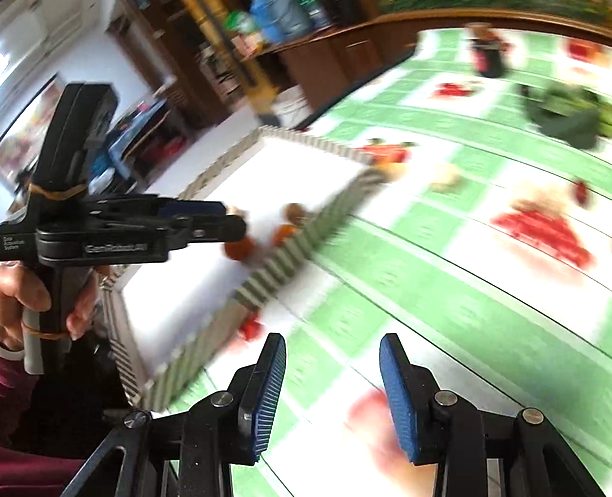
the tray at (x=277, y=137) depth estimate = 397 millimeters
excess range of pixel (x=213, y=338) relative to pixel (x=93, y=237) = 116 millimeters
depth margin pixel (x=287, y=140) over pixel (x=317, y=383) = 186 millimeters
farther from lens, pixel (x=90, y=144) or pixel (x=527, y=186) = pixel (x=527, y=186)
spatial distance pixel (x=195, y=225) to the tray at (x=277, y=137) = 260 millimeters
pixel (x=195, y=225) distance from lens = 179 millimeters
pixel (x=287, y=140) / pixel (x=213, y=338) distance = 268 millimeters
